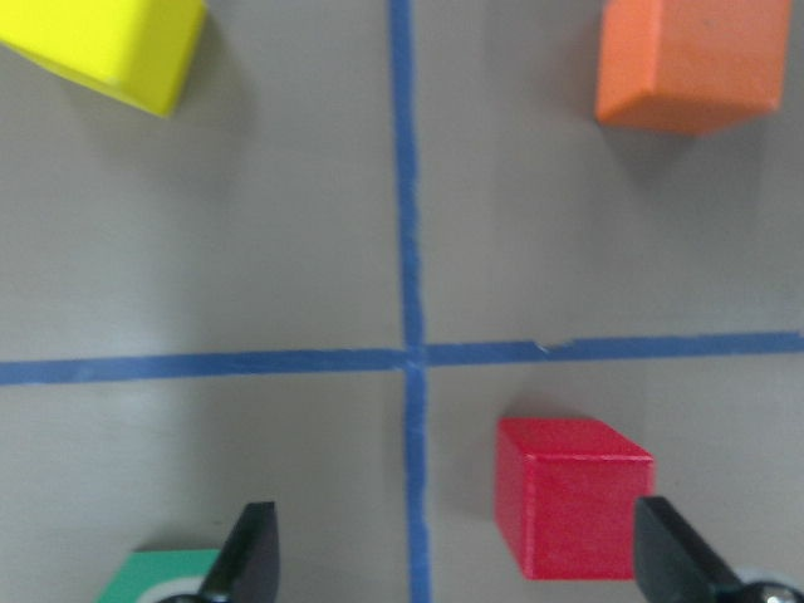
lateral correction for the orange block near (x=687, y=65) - Right
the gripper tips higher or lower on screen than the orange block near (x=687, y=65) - Lower
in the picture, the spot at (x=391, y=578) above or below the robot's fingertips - Below
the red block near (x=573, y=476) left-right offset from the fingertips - Right: 1.9 inches
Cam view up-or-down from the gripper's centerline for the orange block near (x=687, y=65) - Up
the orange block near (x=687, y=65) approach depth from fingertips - 2.2 inches
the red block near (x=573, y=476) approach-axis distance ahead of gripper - 1.9 inches
